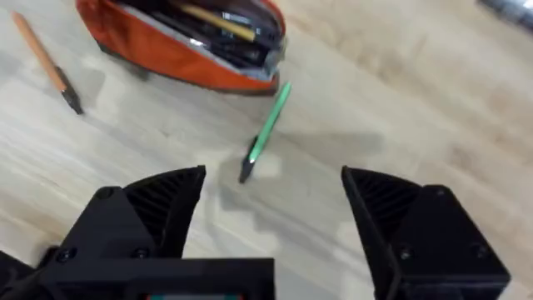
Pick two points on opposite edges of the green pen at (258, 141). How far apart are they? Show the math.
Actual size ≈ 14.4 cm
Opposite edges: (239, 181), (288, 82)
Apparent size = √((288 - 239)² + (181 - 82)²) = 110 px
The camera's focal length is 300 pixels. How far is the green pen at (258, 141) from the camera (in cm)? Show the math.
Distance = focal length × actual size / apparent size = 300 × 14.4 / 110 = 39.3 cm
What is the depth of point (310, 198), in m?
0.408
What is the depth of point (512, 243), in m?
0.422
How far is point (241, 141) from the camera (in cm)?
40.1
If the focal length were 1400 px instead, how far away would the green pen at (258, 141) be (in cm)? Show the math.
Distance = focal length × actual size / apparent size = 1400 × 14.4 / 110 = 183.3 cm
